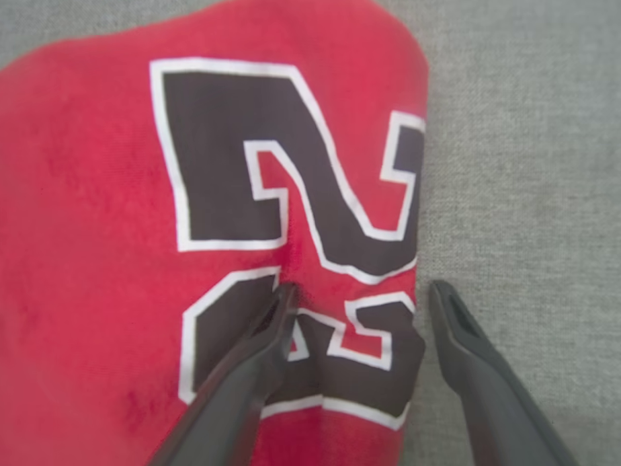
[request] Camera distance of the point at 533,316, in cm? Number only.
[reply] 7.6
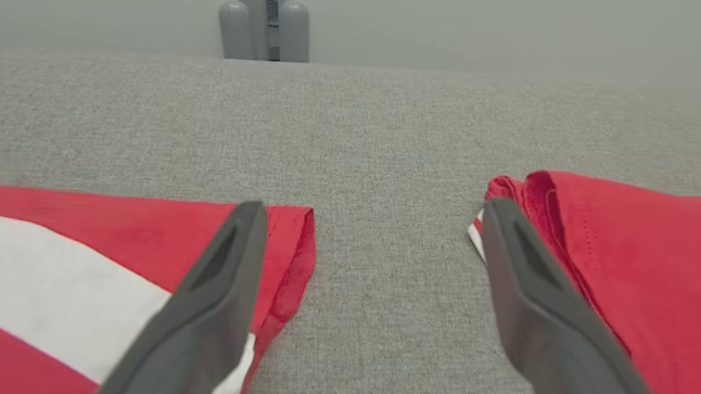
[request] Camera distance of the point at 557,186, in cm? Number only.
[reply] 23.5
